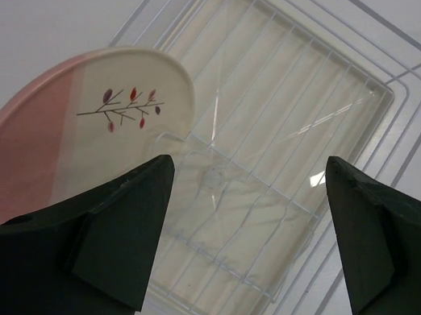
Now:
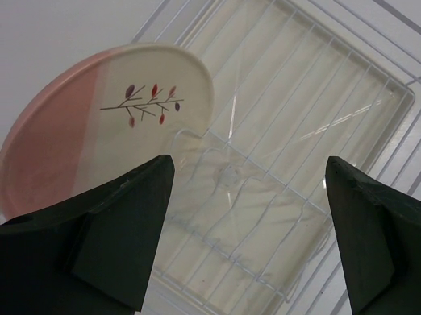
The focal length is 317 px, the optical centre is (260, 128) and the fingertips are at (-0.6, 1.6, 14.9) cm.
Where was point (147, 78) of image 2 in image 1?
[126, 82]
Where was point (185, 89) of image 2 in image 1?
[165, 93]
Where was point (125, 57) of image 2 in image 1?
[101, 61]
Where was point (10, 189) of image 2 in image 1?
out of view
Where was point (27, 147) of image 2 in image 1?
[0, 155]
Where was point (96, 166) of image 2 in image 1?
[74, 172]
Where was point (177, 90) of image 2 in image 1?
[156, 94]
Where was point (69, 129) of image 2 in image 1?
[44, 135]
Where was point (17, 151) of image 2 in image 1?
out of view
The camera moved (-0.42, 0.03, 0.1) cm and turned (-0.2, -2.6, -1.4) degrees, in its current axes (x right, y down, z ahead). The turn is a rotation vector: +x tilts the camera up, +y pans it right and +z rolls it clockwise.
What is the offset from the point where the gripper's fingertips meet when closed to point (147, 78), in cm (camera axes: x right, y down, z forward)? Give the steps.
In image 1: (126, 82)
Lens distortion: small
Corrected for the turn = (126, 82) rotated by (0.2, 2.6, 1.4) degrees = (144, 79)
Parallax in x = 144 - 147 = -3 px, too small to triangulate
Depth by eye ≈ 26.1 cm
Right of the camera = (x - centre x) · depth / focal length = (147 - 260) · 26.1 / 317 = -9.3 cm
Down from the camera = (y - centre y) · depth / focal length = (78 - 128) · 26.1 / 317 = -4.1 cm
Offset = (right, down, depth) - fingertips = (-9.3, -4.1, 26.1) - (-0.6, 1.6, 14.9) = (-8.7, -5.7, 11.2) cm
Would closing now pinch that exact spot? no
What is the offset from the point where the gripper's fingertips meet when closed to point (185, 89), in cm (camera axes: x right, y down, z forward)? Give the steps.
In image 1: (165, 93)
Lens distortion: small
Corrected for the turn = (165, 93) rotated by (0.2, 2.6, 1.4) degrees = (181, 90)
Parallax in x = 181 - 185 = -4 px, too small to triangulate
Depth by eye ≈ 30.9 cm
Right of the camera = (x - centre x) · depth / focal length = (185 - 260) · 30.9 / 317 = -7.3 cm
Down from the camera = (y - centre y) · depth / focal length = (89 - 128) · 30.9 / 317 = -3.8 cm
Offset = (right, down, depth) - fingertips = (-7.3, -3.8, 30.9) - (-0.6, 1.6, 14.9) = (-6.7, -5.4, 16.0) cm
Would closing now pinch that exact spot? no
